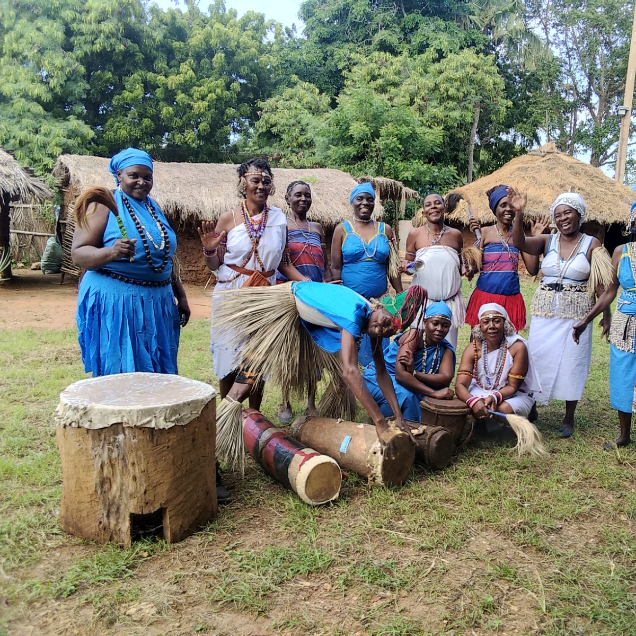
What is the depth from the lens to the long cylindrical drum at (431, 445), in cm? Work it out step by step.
Opposite edges: (432, 425), (432, 469)
Physical size parallel to the image plane ~ 28.1 cm
Apparent size = 469 - 425 = 44 px
Focal length ~ 600 px
Distance from the camera = focal length * physical size / apparent size = 600 * 28.1 / 44 = 383.2 cm
